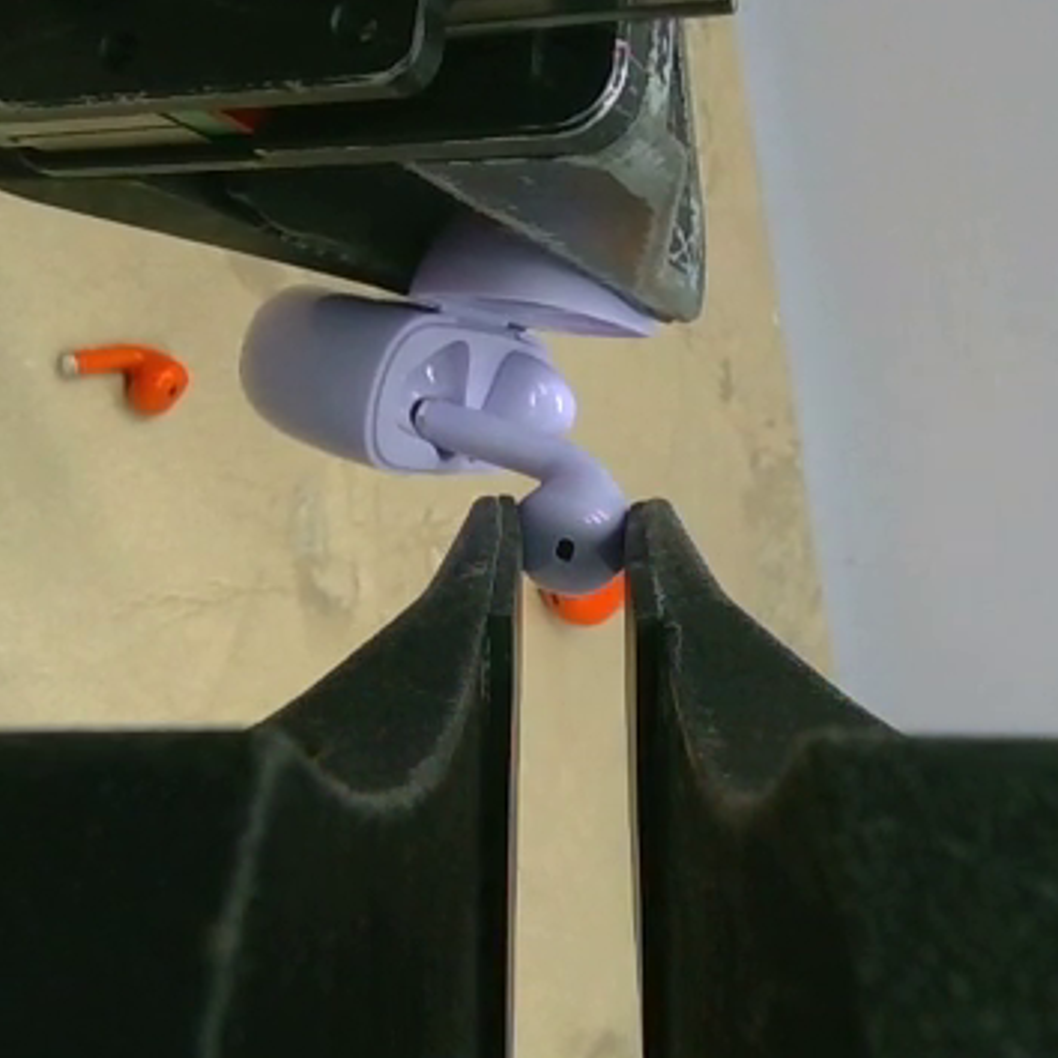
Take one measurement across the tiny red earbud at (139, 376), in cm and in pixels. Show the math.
Physical size ~ 2.5 cm
Opposite edges: (87, 350), (178, 396)
Size in pixels = sqrt((178 - 87)**2 + (396 - 350)**2) = 102 px
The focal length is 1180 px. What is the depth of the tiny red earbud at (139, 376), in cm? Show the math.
Distance = focal length * physical size / size in pixels = 1180 * 2.5 / 102 = 28.9 cm
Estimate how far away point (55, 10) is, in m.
0.087
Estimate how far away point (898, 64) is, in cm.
58.1
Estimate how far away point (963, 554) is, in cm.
69.1
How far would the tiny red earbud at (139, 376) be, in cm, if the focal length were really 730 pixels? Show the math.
Distance = focal length * physical size / size in pixels = 730 * 2.5 / 102 = 17.9 cm
